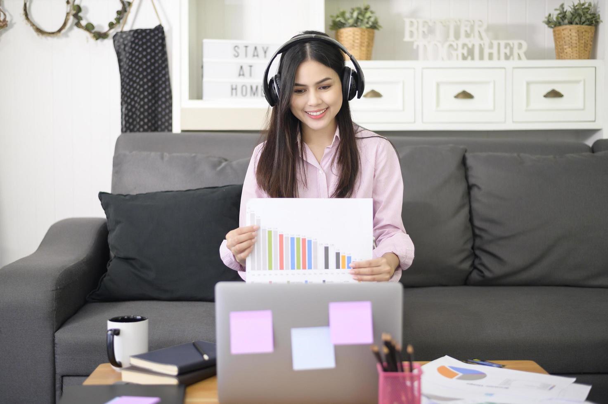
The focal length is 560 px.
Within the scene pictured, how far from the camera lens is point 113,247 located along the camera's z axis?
5.68 ft

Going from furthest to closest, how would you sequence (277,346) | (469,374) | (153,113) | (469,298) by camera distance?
(153,113)
(469,298)
(469,374)
(277,346)

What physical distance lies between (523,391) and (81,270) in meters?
1.28

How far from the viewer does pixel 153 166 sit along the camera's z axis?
6.26ft

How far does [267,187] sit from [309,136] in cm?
20

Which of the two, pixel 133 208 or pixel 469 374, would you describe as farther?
pixel 133 208

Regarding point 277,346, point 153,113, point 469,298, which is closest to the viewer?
point 277,346

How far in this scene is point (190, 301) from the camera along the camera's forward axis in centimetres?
169

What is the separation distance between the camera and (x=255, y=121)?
7.74 feet

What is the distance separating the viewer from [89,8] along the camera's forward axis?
102 inches

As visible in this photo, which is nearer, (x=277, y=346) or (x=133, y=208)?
(x=277, y=346)

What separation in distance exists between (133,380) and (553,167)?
1523mm

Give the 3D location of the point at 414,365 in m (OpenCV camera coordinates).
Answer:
(0.16, 0.24, 0.82)

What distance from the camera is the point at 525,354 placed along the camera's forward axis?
1438 mm

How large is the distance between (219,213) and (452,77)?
1.24 meters

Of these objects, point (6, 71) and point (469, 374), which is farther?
point (6, 71)

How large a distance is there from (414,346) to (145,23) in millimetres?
1991

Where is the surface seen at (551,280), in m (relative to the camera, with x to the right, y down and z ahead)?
(0.81, 0.26, 1.81)

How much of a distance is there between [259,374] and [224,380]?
0.06 m

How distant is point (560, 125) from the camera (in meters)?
2.39

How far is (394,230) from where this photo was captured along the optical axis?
4.86ft

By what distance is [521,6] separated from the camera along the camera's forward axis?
2.64 metres

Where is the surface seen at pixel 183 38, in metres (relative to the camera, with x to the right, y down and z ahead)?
(-0.51, -0.69, 2.34)
